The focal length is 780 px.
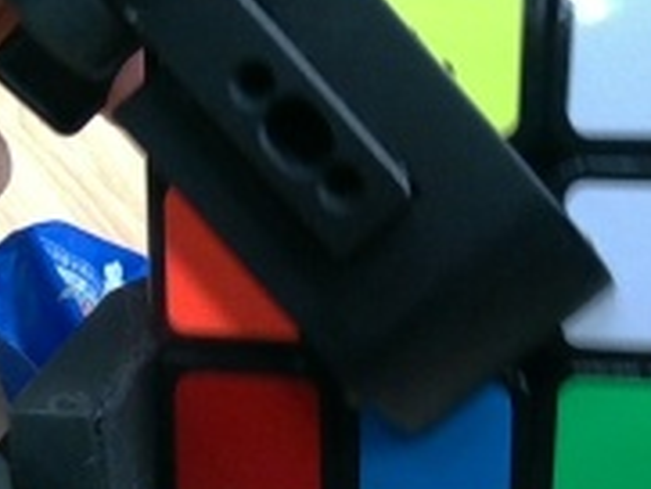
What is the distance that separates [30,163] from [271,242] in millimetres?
323

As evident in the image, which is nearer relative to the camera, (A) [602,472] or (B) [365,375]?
(B) [365,375]

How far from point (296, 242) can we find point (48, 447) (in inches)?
1.11

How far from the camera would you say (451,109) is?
6.2 centimetres

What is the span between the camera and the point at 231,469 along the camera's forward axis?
3.40 inches

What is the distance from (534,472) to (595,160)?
1.54 inches

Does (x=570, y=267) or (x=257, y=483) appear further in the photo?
(x=257, y=483)

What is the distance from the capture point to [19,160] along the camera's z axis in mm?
356

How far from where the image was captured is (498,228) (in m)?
0.060

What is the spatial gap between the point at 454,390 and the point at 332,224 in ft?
0.062

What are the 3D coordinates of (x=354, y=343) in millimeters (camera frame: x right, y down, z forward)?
(2, 8, 64)

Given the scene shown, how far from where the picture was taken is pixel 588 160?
70mm

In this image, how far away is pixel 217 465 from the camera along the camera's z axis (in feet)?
0.278

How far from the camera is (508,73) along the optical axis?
6.9 centimetres

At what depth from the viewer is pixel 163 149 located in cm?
6.3

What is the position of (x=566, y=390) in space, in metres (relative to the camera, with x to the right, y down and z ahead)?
(0.026, 0.016, 0.083)

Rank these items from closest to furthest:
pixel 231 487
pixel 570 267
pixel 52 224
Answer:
pixel 570 267
pixel 231 487
pixel 52 224

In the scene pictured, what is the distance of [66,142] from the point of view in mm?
391

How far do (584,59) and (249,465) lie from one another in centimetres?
5.8

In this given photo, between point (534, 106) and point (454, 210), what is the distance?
0.016m

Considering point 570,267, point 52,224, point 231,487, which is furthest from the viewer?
point 52,224

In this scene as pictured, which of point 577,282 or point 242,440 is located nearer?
point 577,282

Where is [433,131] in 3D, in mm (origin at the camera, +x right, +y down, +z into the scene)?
(8, -9, 60)
